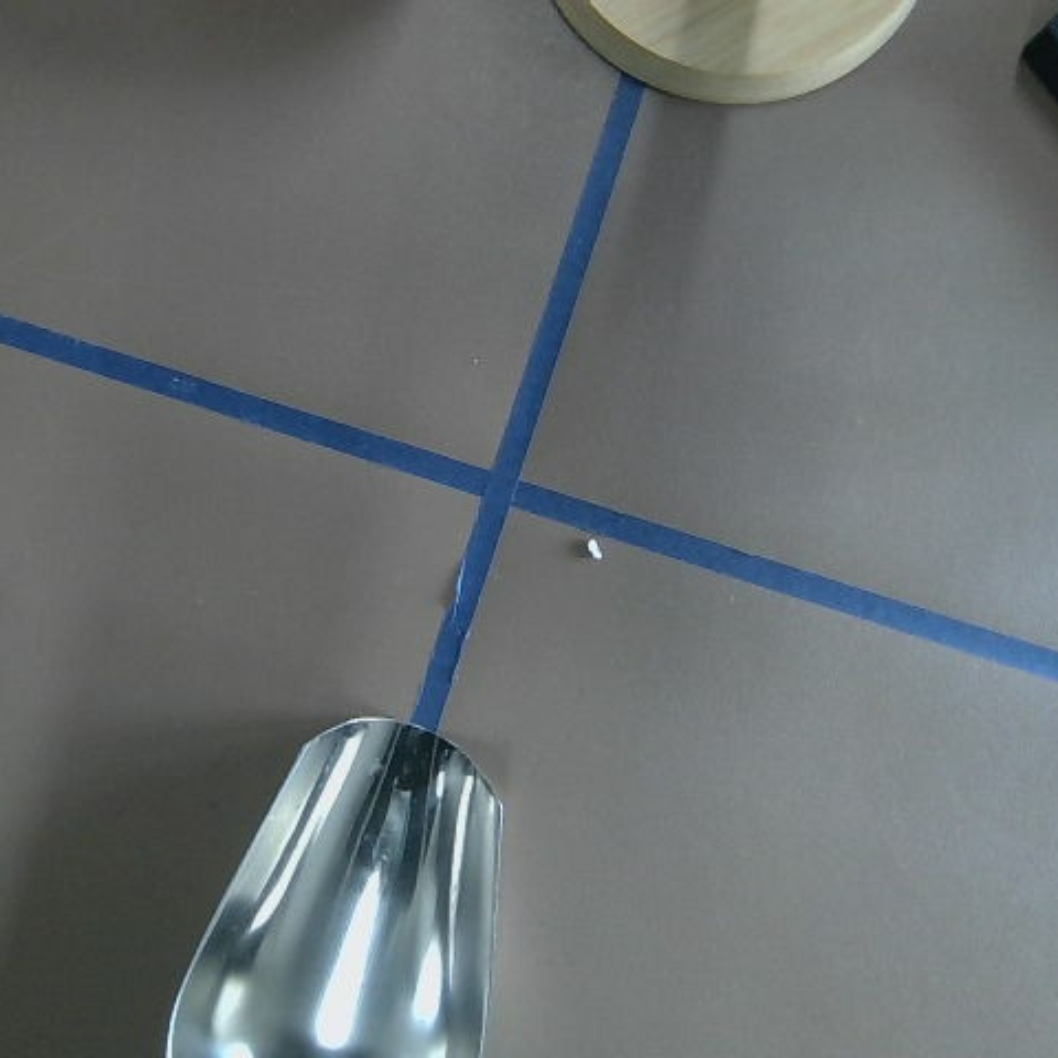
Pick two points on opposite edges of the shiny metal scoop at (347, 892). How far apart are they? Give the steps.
Actual size ≈ 8.8 cm
Opposite edges: (229, 885), (495, 902)
Size in the image = √((495 - 229)² + (902 - 885)²) = 267 px
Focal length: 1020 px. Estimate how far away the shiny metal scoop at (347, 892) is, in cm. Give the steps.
Distance from the camera = focal length · actual size / size in the image = 1020 · 8.8 / 267 = 33.6 cm
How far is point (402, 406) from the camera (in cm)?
36.4
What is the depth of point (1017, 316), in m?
0.367
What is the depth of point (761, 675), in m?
0.358
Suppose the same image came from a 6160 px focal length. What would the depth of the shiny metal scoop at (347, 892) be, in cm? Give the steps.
Distance from the camera = focal length · actual size / size in the image = 6160 · 8.8 / 267 = 203.0 cm
